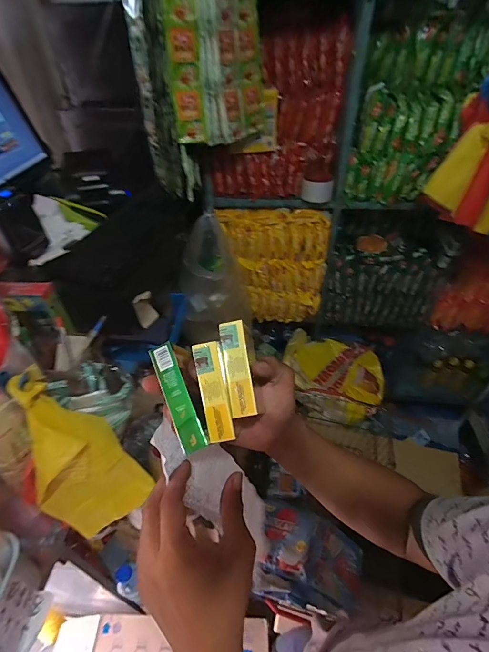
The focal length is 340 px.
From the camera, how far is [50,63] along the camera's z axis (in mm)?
953

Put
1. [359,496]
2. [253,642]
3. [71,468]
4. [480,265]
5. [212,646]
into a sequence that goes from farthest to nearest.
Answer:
[480,265]
[253,642]
[71,468]
[359,496]
[212,646]

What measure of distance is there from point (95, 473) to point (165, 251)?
493 millimetres

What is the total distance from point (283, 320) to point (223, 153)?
0.536 meters

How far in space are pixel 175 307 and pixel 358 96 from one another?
618 millimetres

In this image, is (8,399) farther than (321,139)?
No

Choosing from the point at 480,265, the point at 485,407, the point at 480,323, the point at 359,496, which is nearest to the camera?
the point at 359,496

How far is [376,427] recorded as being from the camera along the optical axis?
108.1cm

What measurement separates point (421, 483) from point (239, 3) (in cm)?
114.2

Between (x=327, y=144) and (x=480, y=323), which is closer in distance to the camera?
(x=327, y=144)

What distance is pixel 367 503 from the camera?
39.1cm

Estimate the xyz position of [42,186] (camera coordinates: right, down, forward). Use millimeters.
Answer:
(-439, -303, 733)

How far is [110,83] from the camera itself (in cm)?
77.6

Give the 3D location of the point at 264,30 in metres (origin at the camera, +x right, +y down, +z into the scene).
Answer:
(0.042, -0.634, 0.723)

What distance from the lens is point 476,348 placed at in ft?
3.891

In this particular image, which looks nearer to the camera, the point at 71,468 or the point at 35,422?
the point at 35,422

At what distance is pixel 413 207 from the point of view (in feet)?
2.669

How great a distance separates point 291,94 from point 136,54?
35.1 cm

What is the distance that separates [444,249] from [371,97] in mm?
429

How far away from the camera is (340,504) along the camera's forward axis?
15.46 inches

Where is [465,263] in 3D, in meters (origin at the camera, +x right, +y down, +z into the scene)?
(0.596, -0.168, 0.910)

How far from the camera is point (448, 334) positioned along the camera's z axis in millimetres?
1108

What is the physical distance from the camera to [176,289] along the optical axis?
0.835 metres
